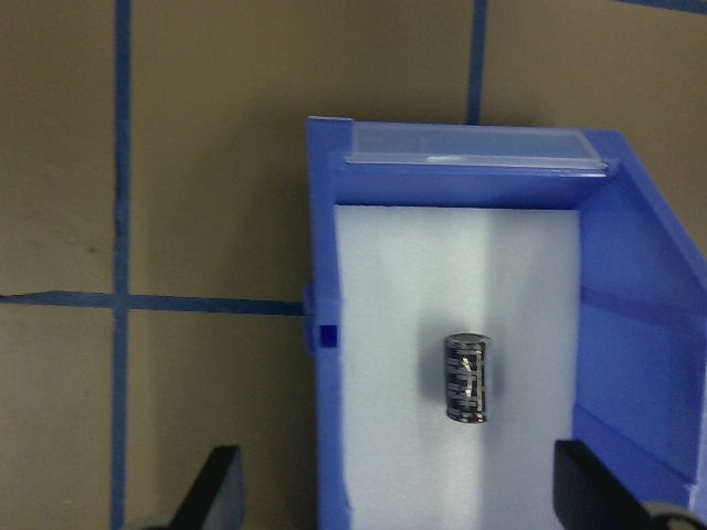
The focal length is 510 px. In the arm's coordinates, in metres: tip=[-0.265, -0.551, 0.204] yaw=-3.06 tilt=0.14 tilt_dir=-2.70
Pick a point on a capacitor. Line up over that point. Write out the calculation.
Capacitor: pixel (467, 380)
Where the gripper would land: (340, 342)
Gap right in the image ≈ 0.079 m
Gap up in the image ≈ -0.024 m
Image right, in the arm's axes = (cos(yaw), sin(yaw)) = (cos(-3.06), sin(-3.06)) = (-0.997, -0.082)
Image up, in the arm's axes = (-sin(yaw), cos(yaw)) = (0.082, -0.997)
Move = gap right × image right + gap up × image up = 0.079 × (-0.997, -0.082) + (-0.024) × (0.082, -0.997) = (-0.081, 0.017) m
New position = tip + move = (-0.265, -0.551) + (-0.081, 0.017) = (-0.346, -0.534) m
Distance to move = √((-0.081)² + 0.017²) = 0.083 m
Lined up to begin with (within 0.02 m)? 0.083 ≥ 0.02, so no
